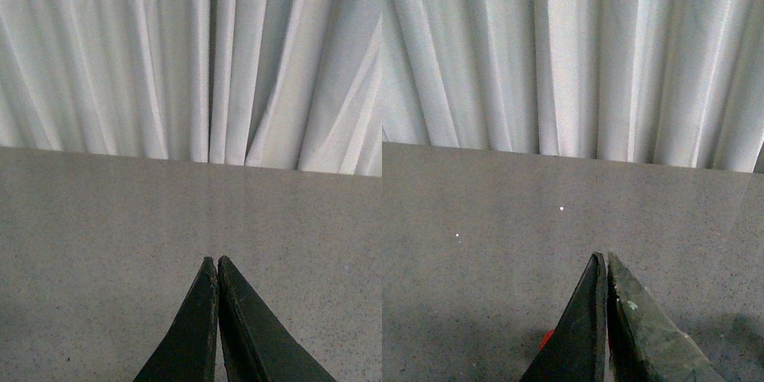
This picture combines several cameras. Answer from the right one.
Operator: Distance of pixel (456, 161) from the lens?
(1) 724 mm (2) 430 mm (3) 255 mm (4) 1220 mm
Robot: (1) 724 mm
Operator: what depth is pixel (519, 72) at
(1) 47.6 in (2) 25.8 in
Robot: (2) 25.8 in
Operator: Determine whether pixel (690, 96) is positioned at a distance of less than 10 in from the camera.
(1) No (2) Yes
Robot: (1) No
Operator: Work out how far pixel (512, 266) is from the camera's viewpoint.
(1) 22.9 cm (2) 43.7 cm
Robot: (2) 43.7 cm
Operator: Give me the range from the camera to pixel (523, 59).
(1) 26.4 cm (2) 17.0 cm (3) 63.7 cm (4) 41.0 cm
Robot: (3) 63.7 cm
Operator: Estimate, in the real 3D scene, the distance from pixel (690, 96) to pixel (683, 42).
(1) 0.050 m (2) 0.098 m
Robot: (2) 0.098 m
